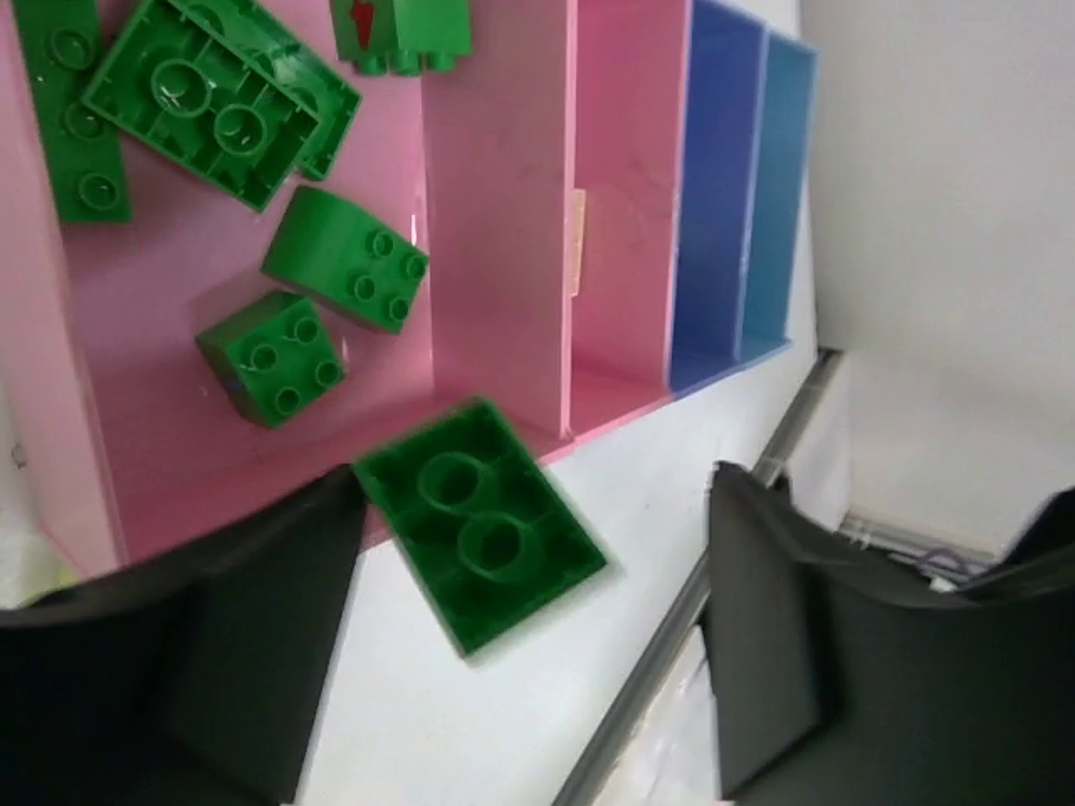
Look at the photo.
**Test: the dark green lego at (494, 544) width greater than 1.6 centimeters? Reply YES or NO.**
YES

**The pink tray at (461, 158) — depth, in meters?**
0.242

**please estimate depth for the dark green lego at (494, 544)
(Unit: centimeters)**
12.9

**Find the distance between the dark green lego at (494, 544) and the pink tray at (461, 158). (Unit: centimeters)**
16.6

